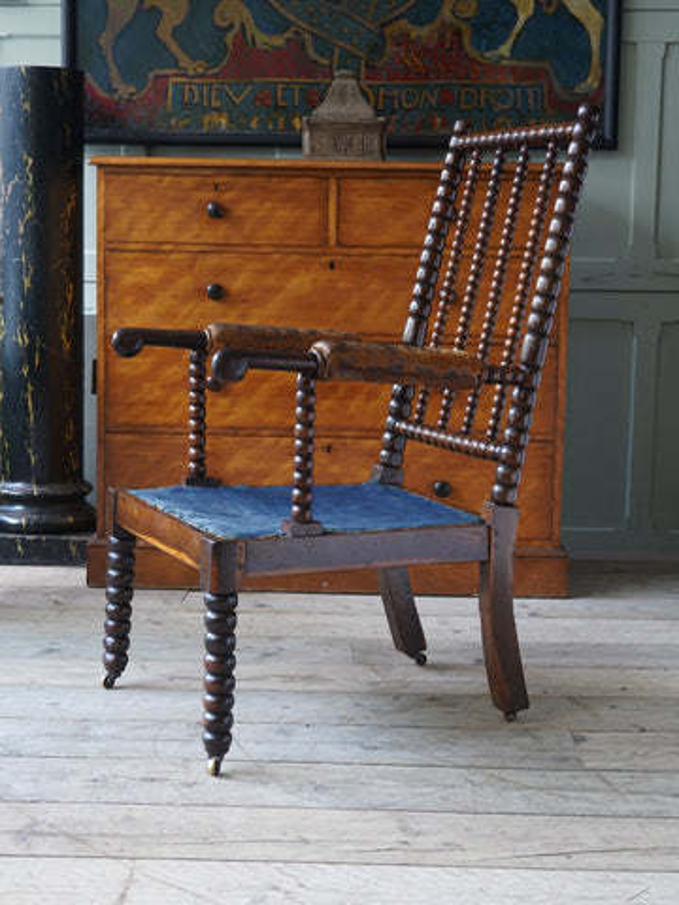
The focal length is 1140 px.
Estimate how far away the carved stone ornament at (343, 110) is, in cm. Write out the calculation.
Opposite edges: (343, 70), (343, 160)
Physical span ~ 26.0 cm
Span in pixels = 160 - 70 = 90 px
Distance from the camera = focal length * physical span / span in pixels = 1140 * 26.0 / 90 = 329.3 cm
